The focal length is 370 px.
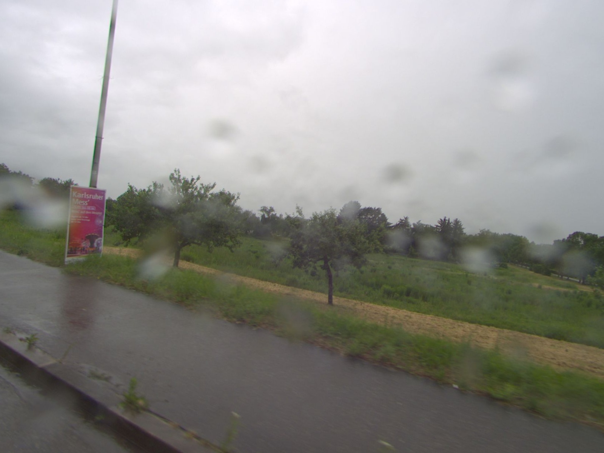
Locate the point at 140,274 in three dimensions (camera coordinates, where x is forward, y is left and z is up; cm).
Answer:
(713, 307, -88)

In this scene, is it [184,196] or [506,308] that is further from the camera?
[506,308]

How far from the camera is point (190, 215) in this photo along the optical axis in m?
22.2

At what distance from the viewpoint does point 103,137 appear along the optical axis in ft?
27.0

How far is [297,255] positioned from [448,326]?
8.75m

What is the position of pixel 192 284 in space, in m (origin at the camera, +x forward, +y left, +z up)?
(6.38, 1.87, -0.95)

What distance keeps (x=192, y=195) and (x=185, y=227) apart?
202 cm

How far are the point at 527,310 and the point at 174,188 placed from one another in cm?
2876

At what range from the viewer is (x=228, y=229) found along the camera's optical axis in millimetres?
24348

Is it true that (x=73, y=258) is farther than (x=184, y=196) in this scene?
No

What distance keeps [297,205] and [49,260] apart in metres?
13.1

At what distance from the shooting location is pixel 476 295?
117 ft

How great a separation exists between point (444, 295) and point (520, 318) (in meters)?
7.40

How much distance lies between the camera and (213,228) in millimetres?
22795

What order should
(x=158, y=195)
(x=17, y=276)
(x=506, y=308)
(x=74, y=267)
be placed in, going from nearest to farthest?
(x=17, y=276) < (x=74, y=267) < (x=158, y=195) < (x=506, y=308)

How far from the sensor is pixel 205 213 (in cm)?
2266

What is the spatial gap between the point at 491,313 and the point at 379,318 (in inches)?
566

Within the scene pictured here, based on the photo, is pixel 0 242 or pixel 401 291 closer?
pixel 0 242

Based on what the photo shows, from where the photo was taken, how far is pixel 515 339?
1900 centimetres

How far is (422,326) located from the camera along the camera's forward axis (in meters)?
16.5

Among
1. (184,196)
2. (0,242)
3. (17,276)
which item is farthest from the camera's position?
(184,196)

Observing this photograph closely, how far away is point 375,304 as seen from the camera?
28568mm

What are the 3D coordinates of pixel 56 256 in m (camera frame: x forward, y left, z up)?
(8.43, 5.48, -0.65)
